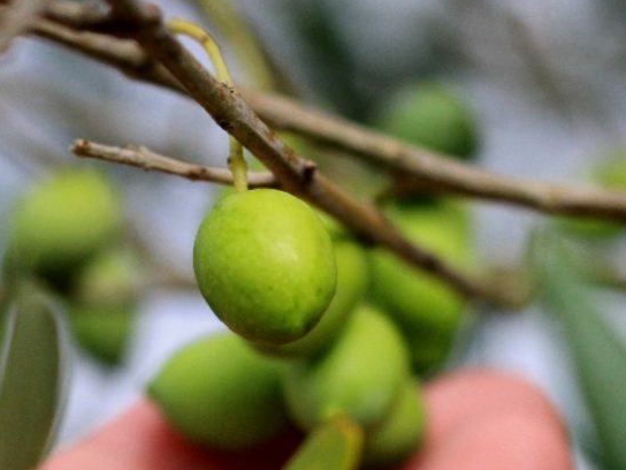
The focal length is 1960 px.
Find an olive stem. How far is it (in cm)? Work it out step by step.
Position in the image: (223, 77)
Opposite edges: (193, 22), (249, 189)
Apparent span = √((249 − 193)² + (189 − 22)²) = 176 px
Physical span ≈ 2.0 cm
Depth = focal length × physical span ÷ apparent span = 1960 × 2.0 ÷ 176 = 22.3 cm
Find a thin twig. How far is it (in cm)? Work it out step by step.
Position in the image: (166, 165)
Opposite edges: (71, 145), (276, 183)
Apparent span = √((276 − 71)² + (183 − 145)²) = 208 px
Physical span ≈ 2.2 cm
Depth = focal length × physical span ÷ apparent span = 1960 × 2.2 ÷ 208 = 20.7 cm
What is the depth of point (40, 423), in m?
0.222
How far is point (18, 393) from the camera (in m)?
0.221
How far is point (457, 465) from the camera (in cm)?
32.9
